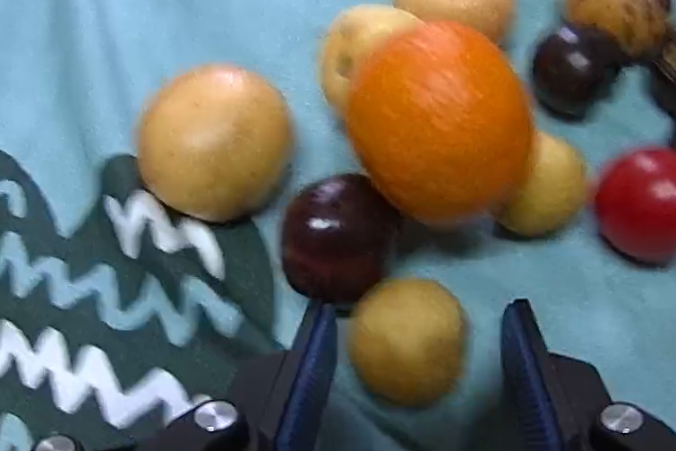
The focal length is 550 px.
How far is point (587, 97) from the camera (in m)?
0.165
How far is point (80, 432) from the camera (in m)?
0.105
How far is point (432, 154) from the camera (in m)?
0.109
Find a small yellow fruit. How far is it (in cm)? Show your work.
Pixel: (406, 340)
Opposite edges: (346, 342), (469, 342)
Size in pixels = 469 - 346 = 123 px
True size ≈ 2.6 cm
Depth = focal length × true size / size in pixels = 550 × 2.6 / 123 = 11.6 cm
